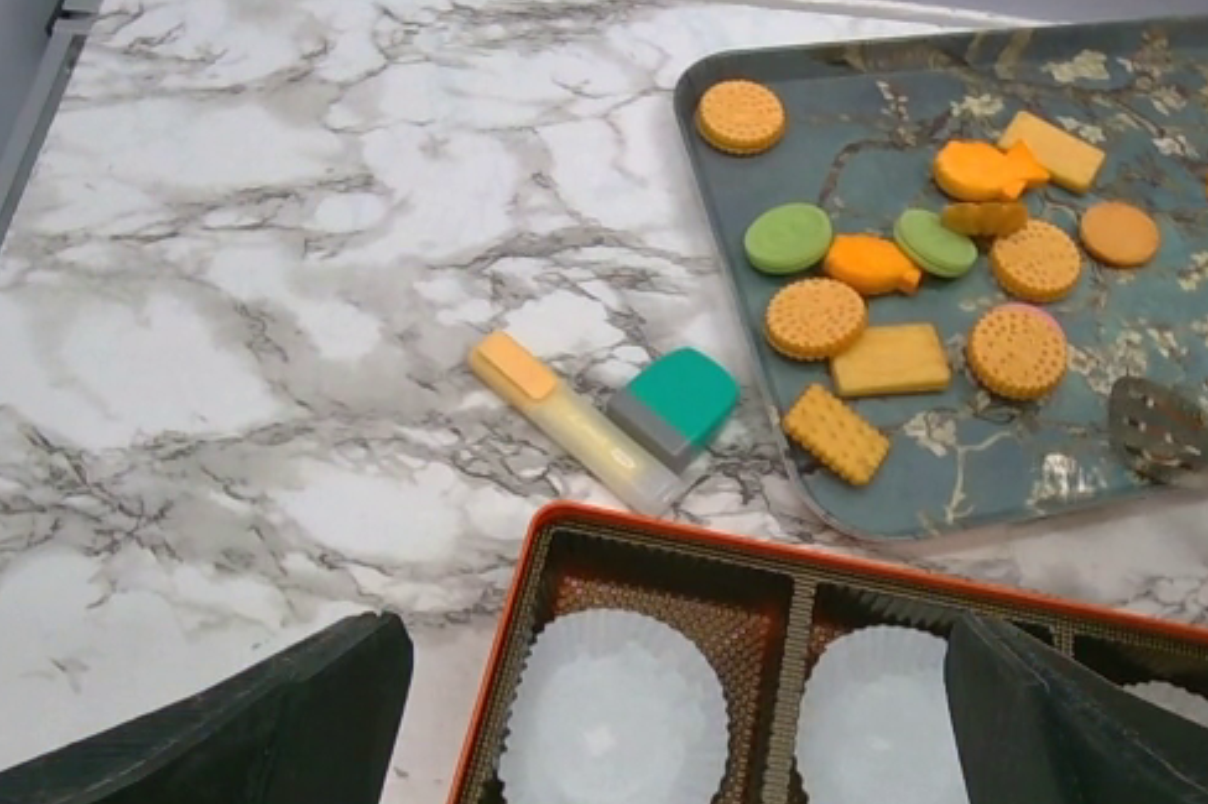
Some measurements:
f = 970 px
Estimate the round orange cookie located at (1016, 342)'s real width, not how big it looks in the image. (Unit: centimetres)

Approximately 4.8 centimetres.

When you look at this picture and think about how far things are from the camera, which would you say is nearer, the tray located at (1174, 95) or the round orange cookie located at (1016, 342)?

The round orange cookie, I think.

